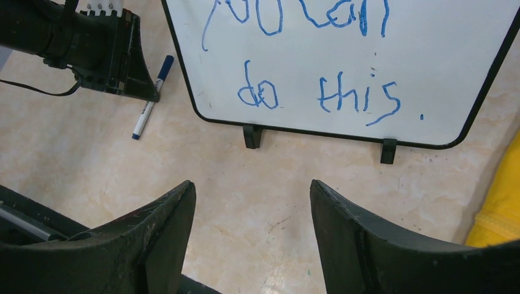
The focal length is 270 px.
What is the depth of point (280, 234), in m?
0.31
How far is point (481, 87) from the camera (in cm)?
21.6
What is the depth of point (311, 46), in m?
0.24
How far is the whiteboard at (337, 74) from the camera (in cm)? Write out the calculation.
Physical span ≈ 29.6 cm
Endpoints: (184, 74), (495, 74)
Span in the image = 495 - 184 = 311 px
Distance from the camera = focal length · physical span / span in the image = 270 · 29.6 / 311 = 25.7 cm
